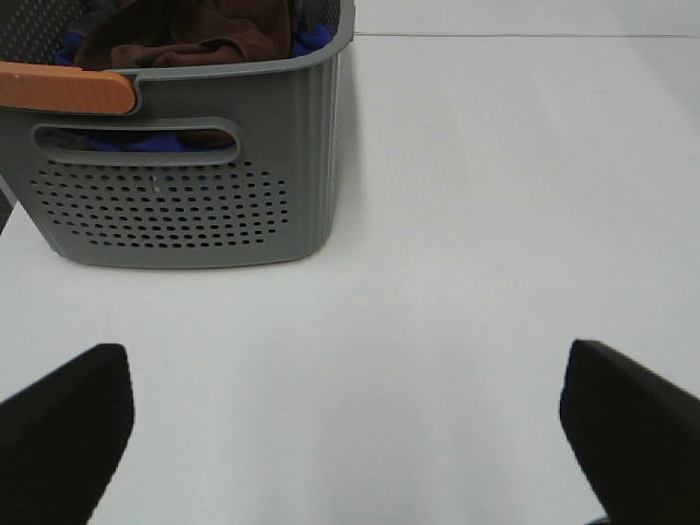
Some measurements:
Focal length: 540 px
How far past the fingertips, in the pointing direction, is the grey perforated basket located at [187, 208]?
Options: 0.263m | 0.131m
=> 0.263m
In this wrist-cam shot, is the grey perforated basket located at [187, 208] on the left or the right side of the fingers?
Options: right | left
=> left
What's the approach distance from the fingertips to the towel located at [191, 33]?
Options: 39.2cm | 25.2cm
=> 39.2cm
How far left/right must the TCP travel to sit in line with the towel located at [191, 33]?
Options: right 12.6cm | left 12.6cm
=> left 12.6cm
